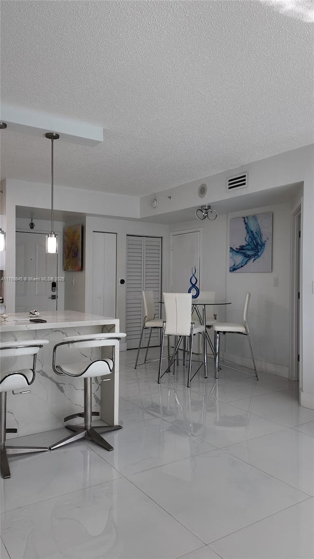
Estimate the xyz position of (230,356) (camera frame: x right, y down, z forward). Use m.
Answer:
(1.03, 1.07, 5.57)

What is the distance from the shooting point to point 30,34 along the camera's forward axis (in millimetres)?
2076

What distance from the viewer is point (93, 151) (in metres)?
3.95

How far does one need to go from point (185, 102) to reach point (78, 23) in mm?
1067

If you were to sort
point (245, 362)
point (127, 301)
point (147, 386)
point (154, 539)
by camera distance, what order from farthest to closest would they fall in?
point (127, 301) → point (245, 362) → point (147, 386) → point (154, 539)

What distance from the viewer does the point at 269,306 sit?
16.4ft

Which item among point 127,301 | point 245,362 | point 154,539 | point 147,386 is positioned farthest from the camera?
point 127,301

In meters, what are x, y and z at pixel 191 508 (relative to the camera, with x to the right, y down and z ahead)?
(0.17, 1.16, 2.04)

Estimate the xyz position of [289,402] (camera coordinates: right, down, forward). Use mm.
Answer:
(1266, 1172, 3834)

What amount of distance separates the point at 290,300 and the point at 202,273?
1.74 metres

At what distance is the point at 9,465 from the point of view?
2.49 m

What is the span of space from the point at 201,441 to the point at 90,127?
2.64m

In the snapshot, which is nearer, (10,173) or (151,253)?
(10,173)

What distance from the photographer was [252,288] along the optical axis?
5.22m

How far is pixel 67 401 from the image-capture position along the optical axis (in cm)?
322

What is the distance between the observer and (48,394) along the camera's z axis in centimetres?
312

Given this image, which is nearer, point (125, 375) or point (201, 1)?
point (201, 1)

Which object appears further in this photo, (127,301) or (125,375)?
(127,301)

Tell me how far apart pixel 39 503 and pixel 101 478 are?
0.39m

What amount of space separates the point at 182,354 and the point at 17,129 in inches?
161

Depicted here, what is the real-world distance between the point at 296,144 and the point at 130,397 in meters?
2.88

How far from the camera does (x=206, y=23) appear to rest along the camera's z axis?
1964 millimetres

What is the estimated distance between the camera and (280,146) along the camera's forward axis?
3.75 m
